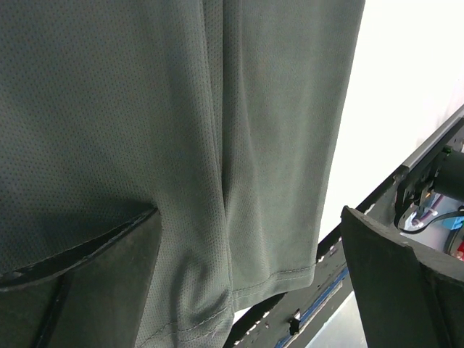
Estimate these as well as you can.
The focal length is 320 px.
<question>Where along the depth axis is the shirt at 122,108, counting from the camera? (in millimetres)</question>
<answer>~122 mm</answer>
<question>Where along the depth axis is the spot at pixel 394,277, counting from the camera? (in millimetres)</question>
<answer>~88 mm</answer>
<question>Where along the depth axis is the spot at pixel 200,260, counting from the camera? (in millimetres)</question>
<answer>~169 mm</answer>
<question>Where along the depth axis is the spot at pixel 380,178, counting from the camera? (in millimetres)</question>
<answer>~320 mm</answer>
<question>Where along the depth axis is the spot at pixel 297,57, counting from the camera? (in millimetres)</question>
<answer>~166 mm</answer>
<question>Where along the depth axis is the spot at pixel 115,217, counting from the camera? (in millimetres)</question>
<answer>~136 mm</answer>
